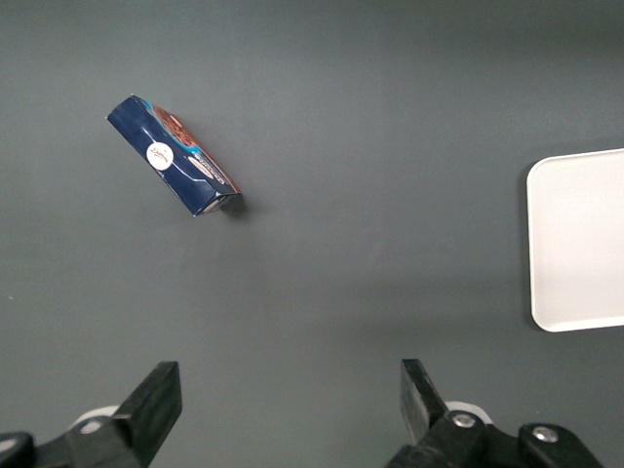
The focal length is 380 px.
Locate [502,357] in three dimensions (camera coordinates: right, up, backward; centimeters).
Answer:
(28.4, -17.9, -56.8)

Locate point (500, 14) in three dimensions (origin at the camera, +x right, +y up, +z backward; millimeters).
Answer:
(250, 302, -505)

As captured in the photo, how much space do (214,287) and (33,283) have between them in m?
0.277

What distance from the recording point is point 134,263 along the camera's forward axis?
56.3cm

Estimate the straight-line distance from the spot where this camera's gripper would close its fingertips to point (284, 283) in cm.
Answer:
39.9

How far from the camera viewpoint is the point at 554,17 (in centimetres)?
50.5

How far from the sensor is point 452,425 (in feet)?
0.329

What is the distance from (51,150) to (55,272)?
0.181 m

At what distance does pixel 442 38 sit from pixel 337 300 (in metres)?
0.392

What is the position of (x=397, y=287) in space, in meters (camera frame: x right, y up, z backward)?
(0.122, -0.071, -0.557)

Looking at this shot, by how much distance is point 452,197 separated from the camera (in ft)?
1.760

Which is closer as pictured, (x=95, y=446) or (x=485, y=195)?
(x=95, y=446)

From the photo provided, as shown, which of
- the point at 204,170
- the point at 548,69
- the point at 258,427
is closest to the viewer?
the point at 204,170

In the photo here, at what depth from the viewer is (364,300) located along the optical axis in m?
0.561

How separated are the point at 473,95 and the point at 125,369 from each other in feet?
2.148

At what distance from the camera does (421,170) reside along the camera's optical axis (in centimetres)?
53.2

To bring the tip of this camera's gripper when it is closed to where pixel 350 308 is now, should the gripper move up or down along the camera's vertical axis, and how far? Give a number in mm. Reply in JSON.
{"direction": "down", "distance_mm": 51}

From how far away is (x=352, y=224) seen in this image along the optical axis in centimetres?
54.6

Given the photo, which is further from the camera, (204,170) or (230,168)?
(230,168)

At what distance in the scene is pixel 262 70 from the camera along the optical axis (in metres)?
0.521

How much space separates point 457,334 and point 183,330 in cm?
41.4

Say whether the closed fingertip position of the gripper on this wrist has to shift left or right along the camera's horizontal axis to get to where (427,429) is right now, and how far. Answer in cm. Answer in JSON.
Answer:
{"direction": "right", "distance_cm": 4.5}

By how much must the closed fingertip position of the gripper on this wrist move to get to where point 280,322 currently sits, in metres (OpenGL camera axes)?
(-0.040, -0.073, -0.406)

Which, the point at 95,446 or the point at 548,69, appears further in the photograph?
the point at 548,69

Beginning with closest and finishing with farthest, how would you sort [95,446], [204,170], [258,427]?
[95,446], [204,170], [258,427]

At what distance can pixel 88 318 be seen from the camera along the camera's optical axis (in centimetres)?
57.6

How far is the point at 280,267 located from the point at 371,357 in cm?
19.5
